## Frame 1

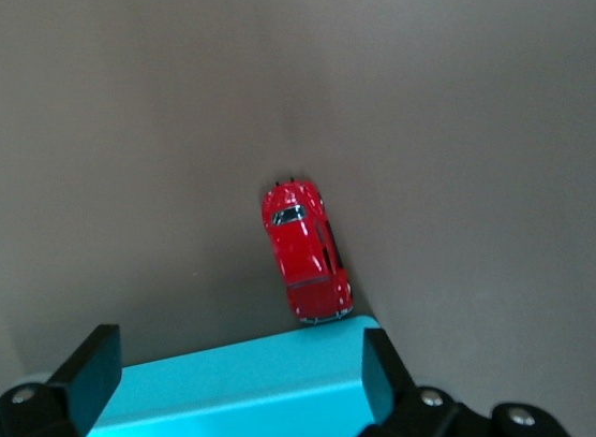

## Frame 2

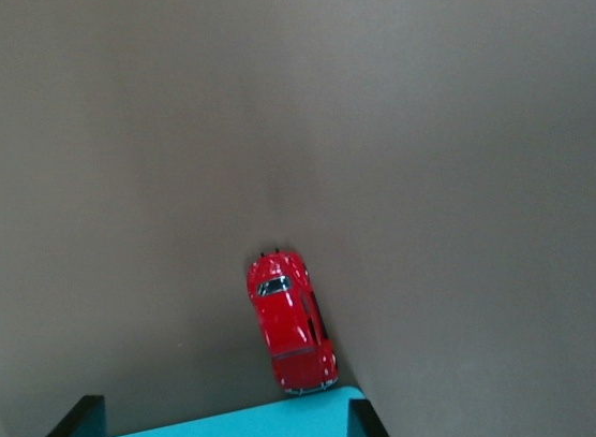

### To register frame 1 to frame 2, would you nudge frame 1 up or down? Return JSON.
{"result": "down"}

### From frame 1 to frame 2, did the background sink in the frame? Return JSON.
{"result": "yes"}

